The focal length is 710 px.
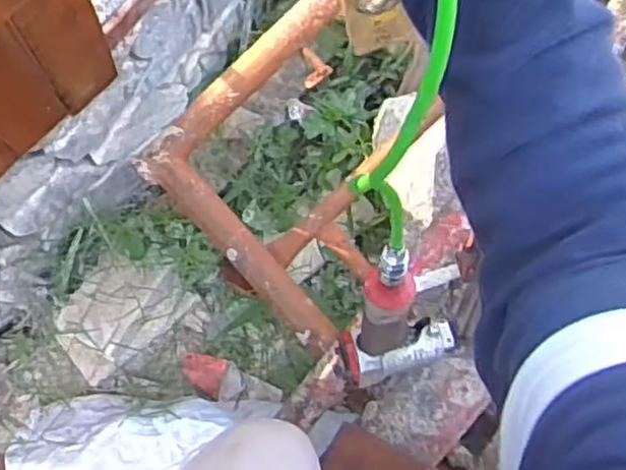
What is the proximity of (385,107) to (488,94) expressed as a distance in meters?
0.680

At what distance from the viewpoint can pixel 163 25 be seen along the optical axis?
36.38 inches

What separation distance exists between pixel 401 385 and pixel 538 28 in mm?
533

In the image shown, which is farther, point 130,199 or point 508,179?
point 130,199

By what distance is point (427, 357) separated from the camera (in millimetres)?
724

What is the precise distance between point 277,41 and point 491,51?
1.853 ft

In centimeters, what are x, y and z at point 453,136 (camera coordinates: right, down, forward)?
(7.6, -5.3, 38.5)

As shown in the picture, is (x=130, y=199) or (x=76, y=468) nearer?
(x=76, y=468)

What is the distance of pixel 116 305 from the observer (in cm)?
106.3

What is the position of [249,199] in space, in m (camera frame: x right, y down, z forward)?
(-0.097, -0.054, 1.091)

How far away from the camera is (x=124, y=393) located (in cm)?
109.2

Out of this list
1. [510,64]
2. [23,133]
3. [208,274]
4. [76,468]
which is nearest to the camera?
[510,64]

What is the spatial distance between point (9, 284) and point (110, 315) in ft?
0.532

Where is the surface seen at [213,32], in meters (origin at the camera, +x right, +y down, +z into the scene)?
(-0.150, -0.306, 1.079)

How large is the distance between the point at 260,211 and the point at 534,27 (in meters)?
0.765

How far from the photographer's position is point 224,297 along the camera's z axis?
1101mm

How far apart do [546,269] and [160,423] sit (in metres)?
0.758

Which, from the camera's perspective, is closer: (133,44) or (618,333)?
(618,333)

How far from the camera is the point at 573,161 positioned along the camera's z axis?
344 mm

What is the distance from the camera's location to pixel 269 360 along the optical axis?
3.563ft

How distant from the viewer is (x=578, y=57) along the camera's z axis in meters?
0.332

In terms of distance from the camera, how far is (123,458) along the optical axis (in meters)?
0.981

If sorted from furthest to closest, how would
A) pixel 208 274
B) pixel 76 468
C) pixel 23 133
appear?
pixel 208 274
pixel 76 468
pixel 23 133
